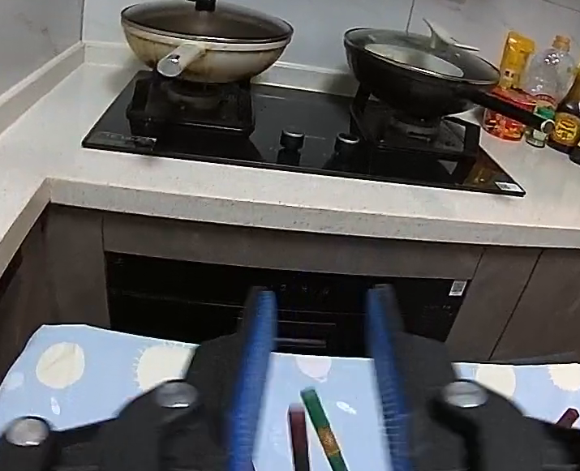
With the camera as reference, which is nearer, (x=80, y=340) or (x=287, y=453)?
(x=287, y=453)

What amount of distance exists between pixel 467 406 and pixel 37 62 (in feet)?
3.177

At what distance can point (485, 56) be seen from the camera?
1164 millimetres

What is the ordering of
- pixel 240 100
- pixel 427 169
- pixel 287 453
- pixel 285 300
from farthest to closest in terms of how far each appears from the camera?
pixel 240 100
pixel 427 169
pixel 285 300
pixel 287 453

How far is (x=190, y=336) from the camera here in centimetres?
81.4

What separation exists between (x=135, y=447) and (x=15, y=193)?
60.4 centimetres

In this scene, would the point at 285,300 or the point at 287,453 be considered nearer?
the point at 287,453

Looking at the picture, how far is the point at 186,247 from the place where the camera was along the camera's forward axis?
712mm

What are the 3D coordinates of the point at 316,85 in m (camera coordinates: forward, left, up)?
(1.153, -0.063, 0.357)

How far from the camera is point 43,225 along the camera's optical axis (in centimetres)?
66.1

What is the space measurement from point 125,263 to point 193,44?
1.150 ft

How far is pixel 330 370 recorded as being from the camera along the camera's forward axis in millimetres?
482

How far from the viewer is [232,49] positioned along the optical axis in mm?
753

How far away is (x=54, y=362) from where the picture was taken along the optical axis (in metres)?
0.437

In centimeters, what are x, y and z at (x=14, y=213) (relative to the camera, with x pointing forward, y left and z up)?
(53.9, 33.3, 1.7)

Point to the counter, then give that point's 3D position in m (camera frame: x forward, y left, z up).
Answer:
(359, 203), at (0.713, -0.100, 0.046)

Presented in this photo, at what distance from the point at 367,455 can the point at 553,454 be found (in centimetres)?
38.4

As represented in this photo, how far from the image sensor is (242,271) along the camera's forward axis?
2.446ft
